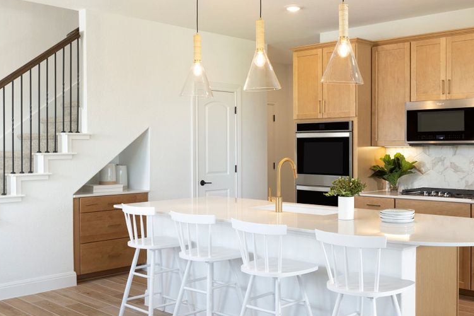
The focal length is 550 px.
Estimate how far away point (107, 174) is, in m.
5.762
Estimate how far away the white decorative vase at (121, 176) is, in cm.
594.9
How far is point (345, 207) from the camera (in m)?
3.455
